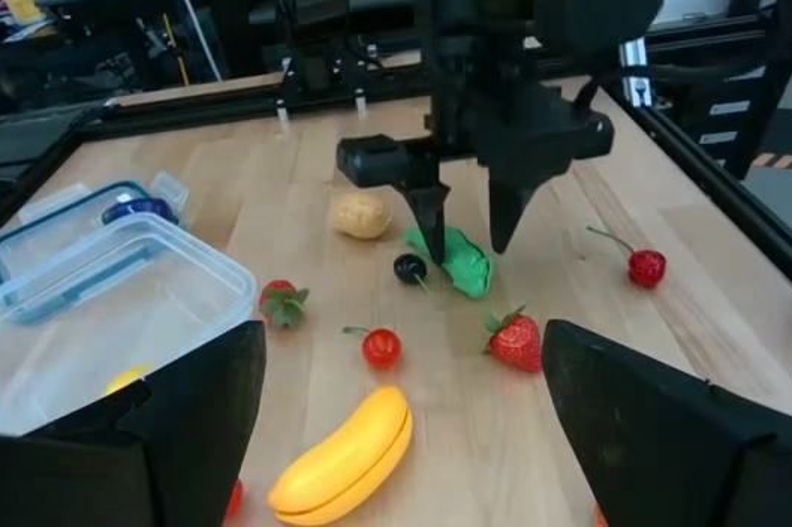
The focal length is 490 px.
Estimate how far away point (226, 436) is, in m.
0.088
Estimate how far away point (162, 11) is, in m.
0.916
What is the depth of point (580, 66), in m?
0.623
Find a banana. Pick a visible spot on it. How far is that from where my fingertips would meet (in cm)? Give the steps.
Where the fingertips would meet: at (395, 347), depth: about 11.0 cm
Banana: at (337, 473), depth: about 24.0 cm
Forward = object depth - fingertip depth = 24.0 - 11.0 = 13.0 cm
Right of the fingertips: about -1.6 cm
Down from the fingertips: about 8.6 cm
Straight-line distance = sqrt(forward^2 + right^2 + down^2) = sqrt(13.0^2 + (-1.6)^2 + 8.6^2) = 15.7 cm
